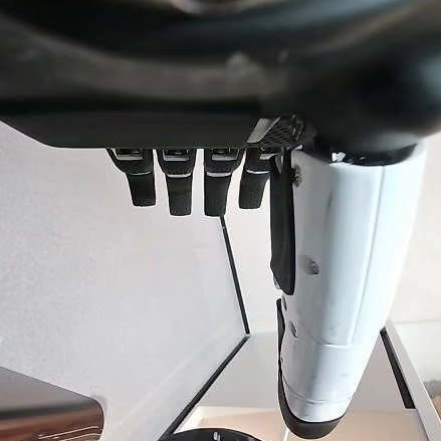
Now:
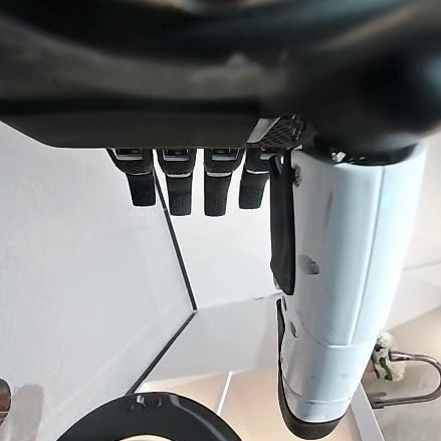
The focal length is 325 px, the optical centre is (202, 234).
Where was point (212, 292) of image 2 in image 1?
[267, 317]
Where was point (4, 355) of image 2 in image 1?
[77, 363]
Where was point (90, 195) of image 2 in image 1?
[160, 212]
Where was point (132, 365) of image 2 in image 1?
[186, 384]
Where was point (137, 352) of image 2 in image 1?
[191, 371]
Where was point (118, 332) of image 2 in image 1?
[175, 349]
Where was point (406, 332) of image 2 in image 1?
out of view
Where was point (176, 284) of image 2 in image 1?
[231, 305]
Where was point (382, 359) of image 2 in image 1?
out of view
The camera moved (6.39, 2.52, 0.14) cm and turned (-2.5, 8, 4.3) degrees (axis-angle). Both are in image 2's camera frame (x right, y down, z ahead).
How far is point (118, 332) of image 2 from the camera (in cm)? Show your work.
In image 1: (175, 349)
Lens distortion: small
With the camera's turn undone = (175, 349) rotated by (2.5, -8, -4.3) degrees = (138, 339)
Disparity in x = 138 - 118 = 20 px
Pixels from centre = 138 - 202 = -64 px
Depth = (focal length * move right - pixels from centre * move ahead) / disparity = (325 * 6.39 - (-64) * 0.14) / 20 = (2076.75 - (-8.96)) / 20 = 2085.71 / 20 = 104.3 cm
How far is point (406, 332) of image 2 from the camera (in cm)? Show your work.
In image 1: out of view, so can't triangulate
Depth by eye: about 108.9 cm
